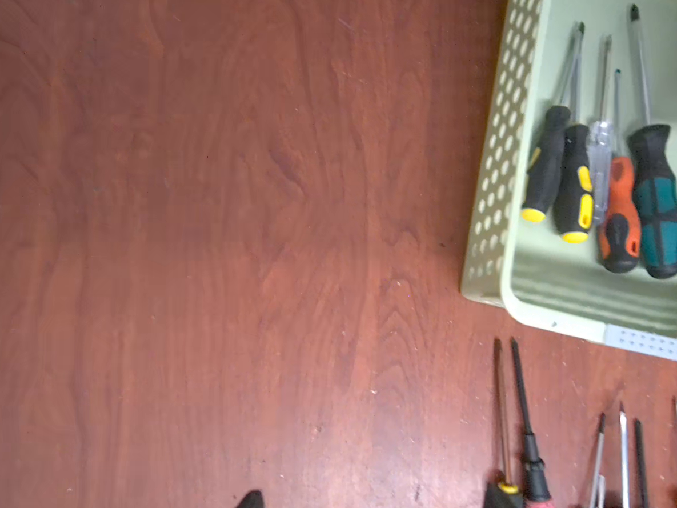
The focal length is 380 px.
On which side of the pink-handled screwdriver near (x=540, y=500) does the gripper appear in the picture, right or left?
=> Left.
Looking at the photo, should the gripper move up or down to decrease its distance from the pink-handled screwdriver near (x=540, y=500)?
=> Down.
